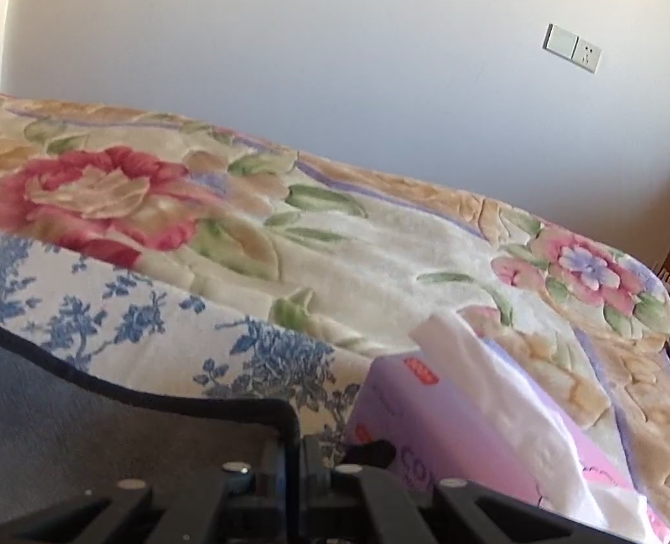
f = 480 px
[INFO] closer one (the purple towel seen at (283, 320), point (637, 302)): not in the image
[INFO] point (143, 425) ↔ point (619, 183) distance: 1515 millimeters
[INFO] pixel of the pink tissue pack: (471, 428)
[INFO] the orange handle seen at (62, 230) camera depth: not in frame
